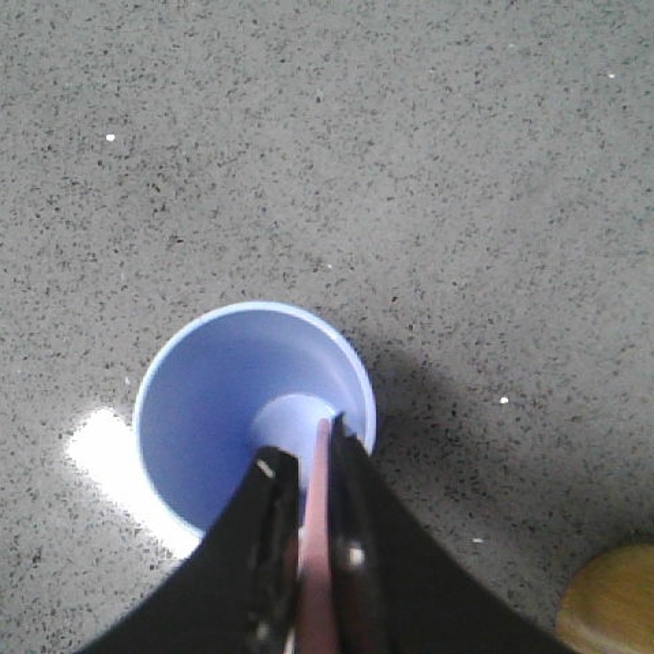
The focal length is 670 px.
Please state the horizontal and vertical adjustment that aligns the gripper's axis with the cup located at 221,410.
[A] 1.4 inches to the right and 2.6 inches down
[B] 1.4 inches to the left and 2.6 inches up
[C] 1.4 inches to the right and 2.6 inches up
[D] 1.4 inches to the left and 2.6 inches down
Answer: D
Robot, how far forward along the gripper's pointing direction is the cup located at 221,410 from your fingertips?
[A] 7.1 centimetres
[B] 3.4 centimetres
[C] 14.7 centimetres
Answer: C
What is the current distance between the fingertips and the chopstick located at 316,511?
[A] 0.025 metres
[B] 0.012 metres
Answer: B
